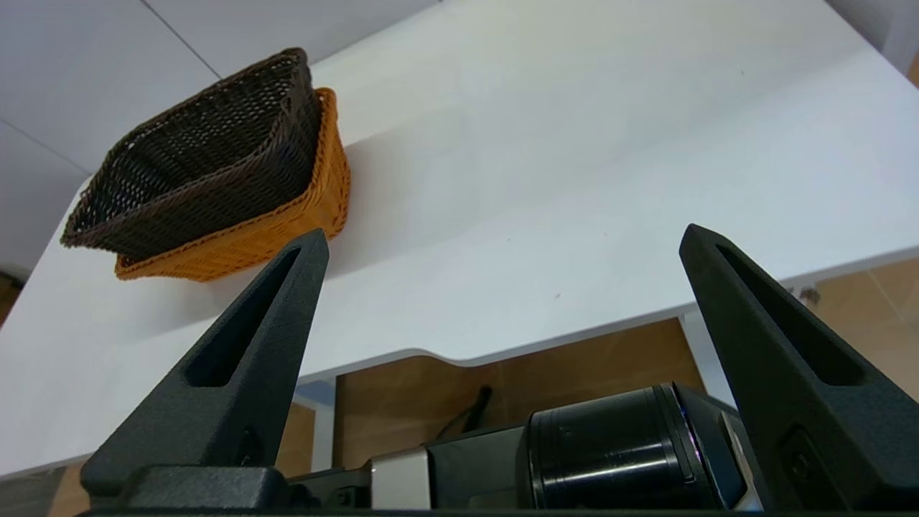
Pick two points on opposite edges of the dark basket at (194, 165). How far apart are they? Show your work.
Physical size ~ 32.1 cm
Edge pixels: (62, 234), (321, 109)
Apparent size = sqrt((321 - 62)**2 + (234 - 109)**2) = 288 px
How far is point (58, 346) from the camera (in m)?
0.659
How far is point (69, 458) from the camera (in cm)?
51.5
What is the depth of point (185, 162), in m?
0.641
